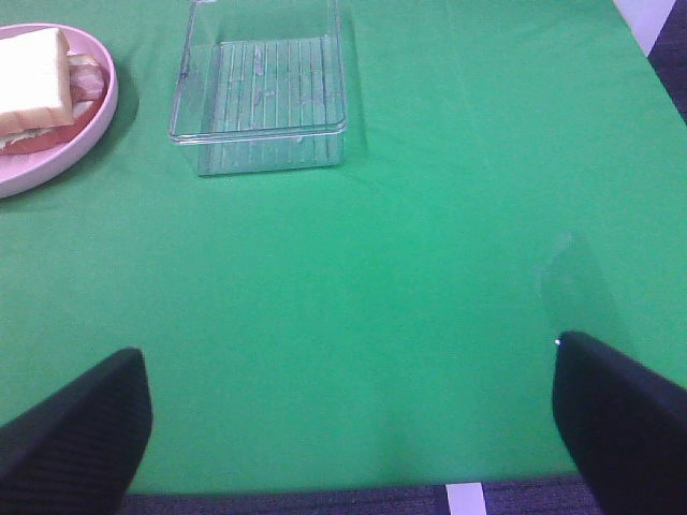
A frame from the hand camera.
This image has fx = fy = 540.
Question: Give me the depth of the point at x=252, y=118.
A: 93.0 centimetres
B: 65.9 centimetres
C: 33.2 centimetres
D: 46.8 centimetres
Answer: D

Question: does the point at x=318, y=100 exceed 100 centimetres in distance from the camera
A: No
B: Yes
Answer: A

Question: Does the gap between the lens and the point at x=201, y=308 exceed 21 centimetres?
A: No
B: Yes
Answer: B

